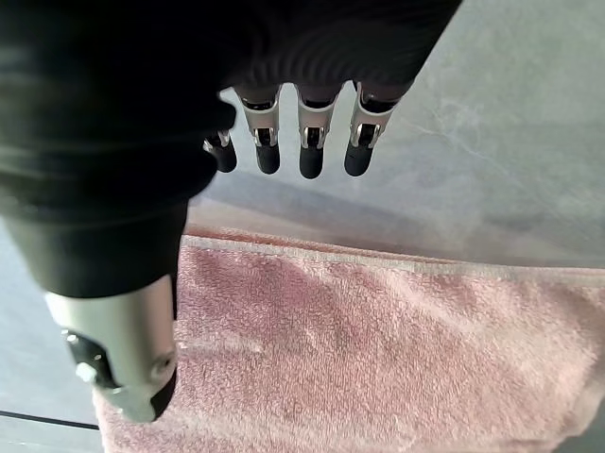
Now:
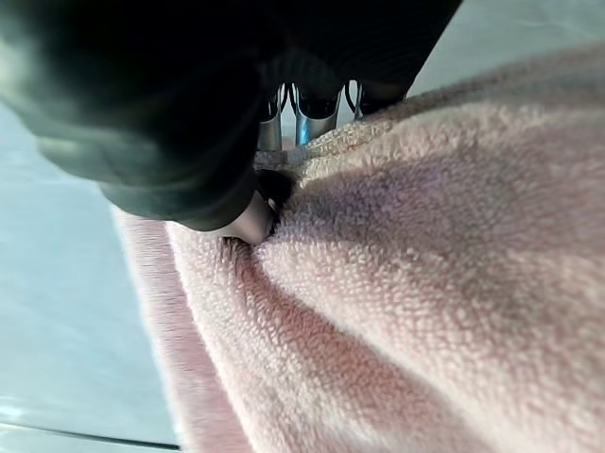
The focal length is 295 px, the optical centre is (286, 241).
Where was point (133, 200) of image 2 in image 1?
moved
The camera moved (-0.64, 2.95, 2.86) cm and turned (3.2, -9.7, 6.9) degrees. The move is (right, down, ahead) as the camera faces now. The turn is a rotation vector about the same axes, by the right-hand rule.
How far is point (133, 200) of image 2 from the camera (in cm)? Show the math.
Same point in image 1: it moved, so can't triangulate
Depth by eye ≈ 8.1 cm
